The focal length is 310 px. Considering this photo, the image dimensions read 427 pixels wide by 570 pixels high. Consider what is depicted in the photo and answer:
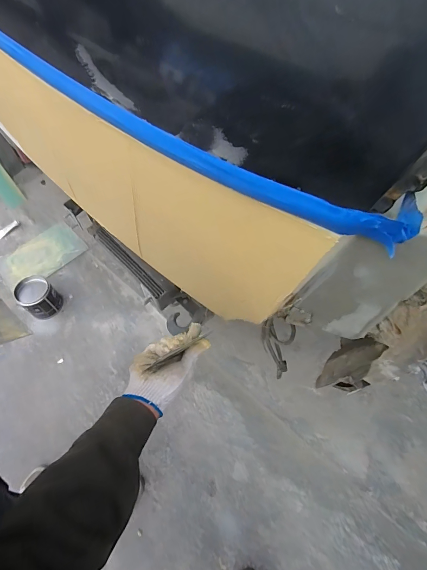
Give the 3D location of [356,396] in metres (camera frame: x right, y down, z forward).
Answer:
(0.568, 0.441, 1.262)

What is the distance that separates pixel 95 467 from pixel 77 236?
1.601 metres

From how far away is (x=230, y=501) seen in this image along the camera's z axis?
1107mm

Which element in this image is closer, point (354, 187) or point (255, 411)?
point (354, 187)

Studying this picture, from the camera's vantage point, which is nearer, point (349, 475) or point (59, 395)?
point (349, 475)

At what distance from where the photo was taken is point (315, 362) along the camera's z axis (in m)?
1.254

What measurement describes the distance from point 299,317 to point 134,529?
3.472 feet

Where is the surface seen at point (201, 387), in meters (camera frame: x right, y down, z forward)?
(-0.049, 0.416, 1.291)

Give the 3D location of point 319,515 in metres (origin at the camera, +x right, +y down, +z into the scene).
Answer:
(0.360, 0.784, 1.091)

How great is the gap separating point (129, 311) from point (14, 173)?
1.252 m

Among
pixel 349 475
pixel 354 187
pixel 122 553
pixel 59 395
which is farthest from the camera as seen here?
pixel 59 395

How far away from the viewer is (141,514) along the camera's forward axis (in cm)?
107.5

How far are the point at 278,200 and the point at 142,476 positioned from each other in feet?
3.938

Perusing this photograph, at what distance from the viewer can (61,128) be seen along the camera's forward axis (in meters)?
1.569

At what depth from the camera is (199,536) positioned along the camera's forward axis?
41.58 inches

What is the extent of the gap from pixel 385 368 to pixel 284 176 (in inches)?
16.88

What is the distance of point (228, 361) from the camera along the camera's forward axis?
1327 mm

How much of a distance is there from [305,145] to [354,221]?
0.065 m

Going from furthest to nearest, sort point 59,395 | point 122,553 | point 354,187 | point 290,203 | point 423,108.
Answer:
point 59,395
point 122,553
point 290,203
point 354,187
point 423,108

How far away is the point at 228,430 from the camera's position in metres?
1.223

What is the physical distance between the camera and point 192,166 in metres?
0.295

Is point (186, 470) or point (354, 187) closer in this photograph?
point (354, 187)

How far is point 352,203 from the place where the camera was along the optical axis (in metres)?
0.230
